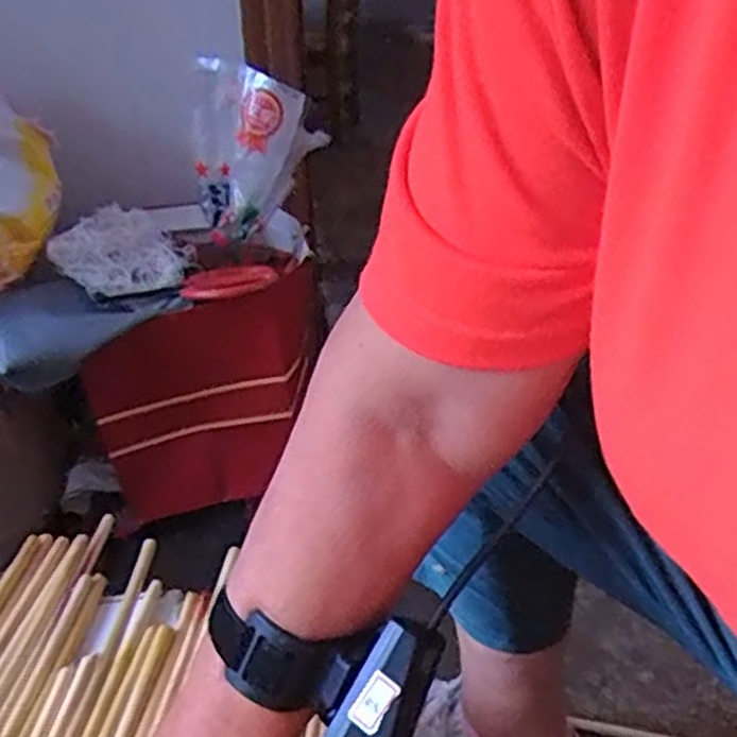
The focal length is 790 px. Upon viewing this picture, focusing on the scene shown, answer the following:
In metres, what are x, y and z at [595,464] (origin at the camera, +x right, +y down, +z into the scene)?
(0.120, 0.051, 0.417)

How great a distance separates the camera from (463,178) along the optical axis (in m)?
0.273

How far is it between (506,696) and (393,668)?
0.850 feet

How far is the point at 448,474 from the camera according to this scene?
346 mm

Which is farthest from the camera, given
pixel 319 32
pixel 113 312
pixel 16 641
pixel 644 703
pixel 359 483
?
pixel 319 32

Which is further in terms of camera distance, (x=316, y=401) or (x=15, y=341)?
(x=15, y=341)

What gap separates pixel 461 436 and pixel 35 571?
0.352 m

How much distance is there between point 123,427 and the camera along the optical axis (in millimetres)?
698

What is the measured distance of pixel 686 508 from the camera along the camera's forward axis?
24.3cm

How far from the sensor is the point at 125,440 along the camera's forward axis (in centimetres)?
70.6

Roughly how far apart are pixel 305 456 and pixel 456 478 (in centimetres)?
6.7

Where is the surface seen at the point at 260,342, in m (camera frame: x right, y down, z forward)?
(-0.097, -0.023, 0.713)

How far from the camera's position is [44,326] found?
0.628 metres

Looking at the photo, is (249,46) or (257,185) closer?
(257,185)

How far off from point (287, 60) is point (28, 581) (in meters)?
0.682

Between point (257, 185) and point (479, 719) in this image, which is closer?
point (479, 719)

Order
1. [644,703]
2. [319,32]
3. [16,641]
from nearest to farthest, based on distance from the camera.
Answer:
[16,641] < [644,703] < [319,32]

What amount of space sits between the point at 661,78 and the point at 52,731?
0.442 m

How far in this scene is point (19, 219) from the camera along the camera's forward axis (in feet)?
2.179

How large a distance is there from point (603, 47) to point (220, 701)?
306 mm

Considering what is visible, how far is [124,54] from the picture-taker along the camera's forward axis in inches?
41.61

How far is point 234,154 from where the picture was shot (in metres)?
0.761

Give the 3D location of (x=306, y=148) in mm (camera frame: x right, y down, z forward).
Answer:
(-62, -219, 786)
